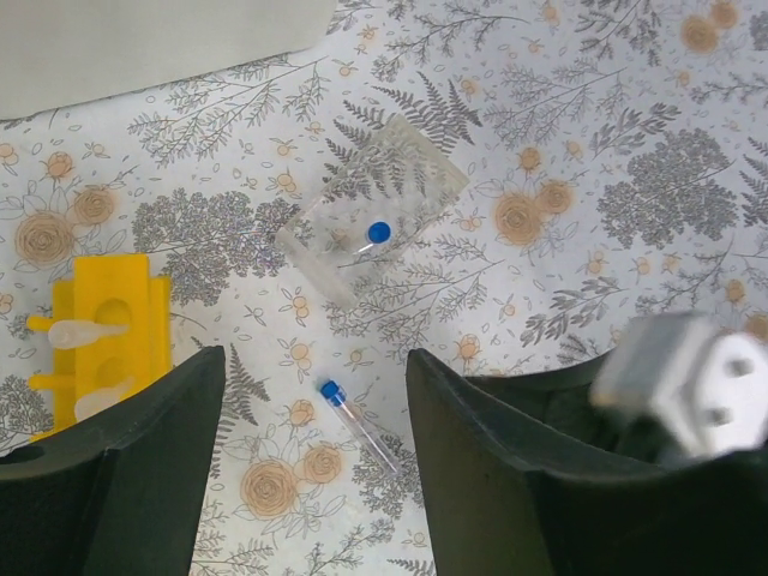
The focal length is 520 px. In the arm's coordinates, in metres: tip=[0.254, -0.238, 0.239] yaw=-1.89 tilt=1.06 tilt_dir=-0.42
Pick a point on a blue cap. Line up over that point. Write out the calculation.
Blue cap: at (379, 231)
Going straight down, the gripper lands at: (263, 375)
Offset right in the picture ≈ 0.062 m
Offset up in the picture ≈ 0.086 m
Picture right, in the arm's axes = (cos(yaw), sin(yaw)) = (cos(-1.89), sin(-1.89)) = (-0.314, -0.949)
Picture up, in the arm's axes = (-sin(yaw), cos(yaw)) = (0.949, -0.314)
Move = offset right × picture right + offset up × picture up = 0.062 × (-0.314, -0.949) + 0.086 × (0.949, -0.314) = (0.062, -0.086) m
Goal = tip + move = (0.254, -0.238) + (0.062, -0.086) = (0.316, -0.324) m
Length of the move = √(0.062² + (-0.086)²) = 0.106 m
Already lined up (within 0.02 m)? 0.106 ≥ 0.02, so no
